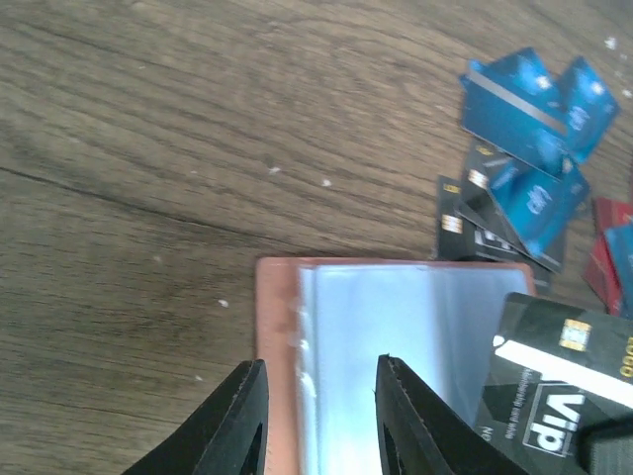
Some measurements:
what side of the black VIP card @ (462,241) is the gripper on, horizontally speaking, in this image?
left
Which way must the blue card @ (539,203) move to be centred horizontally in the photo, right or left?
left
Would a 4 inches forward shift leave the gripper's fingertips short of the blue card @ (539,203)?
yes
